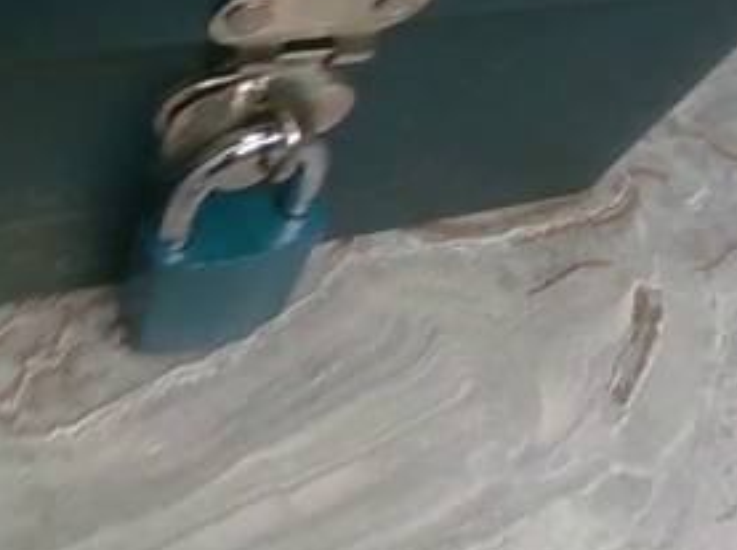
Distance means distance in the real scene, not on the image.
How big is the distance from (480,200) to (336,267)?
0.026 meters

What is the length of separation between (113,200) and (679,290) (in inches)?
4.21

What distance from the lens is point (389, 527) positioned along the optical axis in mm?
149

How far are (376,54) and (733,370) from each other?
0.100 meters

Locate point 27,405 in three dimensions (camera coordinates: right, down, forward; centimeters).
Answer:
(-4.6, 1.8, 13.7)

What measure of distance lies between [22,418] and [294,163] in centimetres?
5.1

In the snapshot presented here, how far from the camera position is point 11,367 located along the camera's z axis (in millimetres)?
138

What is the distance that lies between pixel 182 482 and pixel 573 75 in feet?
0.249

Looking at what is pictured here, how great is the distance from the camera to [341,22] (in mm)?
108

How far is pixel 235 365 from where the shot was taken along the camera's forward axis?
15.1 centimetres

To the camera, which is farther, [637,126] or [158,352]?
[637,126]

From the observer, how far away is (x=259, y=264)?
131 millimetres

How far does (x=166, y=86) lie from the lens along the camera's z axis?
108 mm

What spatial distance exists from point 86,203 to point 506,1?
53 millimetres

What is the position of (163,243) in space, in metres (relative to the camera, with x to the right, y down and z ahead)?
(-0.024, -0.004, 0.123)

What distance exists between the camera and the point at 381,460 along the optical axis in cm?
15.3

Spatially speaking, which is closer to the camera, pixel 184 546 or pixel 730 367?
pixel 184 546

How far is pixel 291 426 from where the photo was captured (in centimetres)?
15.0

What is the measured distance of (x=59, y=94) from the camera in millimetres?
103

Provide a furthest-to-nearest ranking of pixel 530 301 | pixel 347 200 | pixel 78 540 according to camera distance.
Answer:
pixel 530 301 > pixel 347 200 > pixel 78 540

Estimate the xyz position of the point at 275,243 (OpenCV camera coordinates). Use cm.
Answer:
(-1.2, -0.4, 12.9)

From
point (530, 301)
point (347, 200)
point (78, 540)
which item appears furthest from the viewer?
point (530, 301)

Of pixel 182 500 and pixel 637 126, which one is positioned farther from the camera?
pixel 637 126
